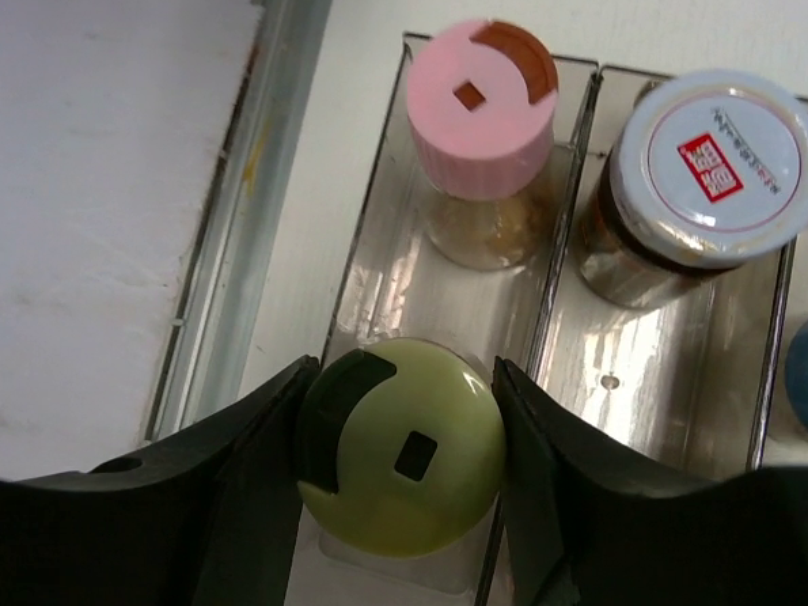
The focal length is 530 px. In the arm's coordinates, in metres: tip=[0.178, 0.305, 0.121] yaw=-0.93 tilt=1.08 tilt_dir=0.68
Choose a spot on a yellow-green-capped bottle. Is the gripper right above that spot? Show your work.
Yellow-green-capped bottle: pixel (404, 447)
Where the gripper would land: (407, 371)
Offset right in the picture ≈ 0.005 m
Offset up in the picture ≈ -0.019 m
Picture right, in the arm's axes = (cos(yaw), sin(yaw)) = (cos(-0.93), sin(-0.93)) = (0.598, -0.802)
Picture up, in the arm's axes = (-sin(yaw), cos(yaw)) = (0.802, 0.598)
Move = offset right × picture right + offset up × picture up = 0.005 × (0.598, -0.802) + (-0.019) × (0.802, 0.598) = (-0.012, -0.015) m
New position = tip + move = (0.178, 0.305) + (-0.012, -0.015) = (0.166, 0.290) m
Distance to move = √((-0.012)² + (-0.015)²) = 0.019 m
Lined up (within 0.02 m)? 0.019 < 0.02, so yes
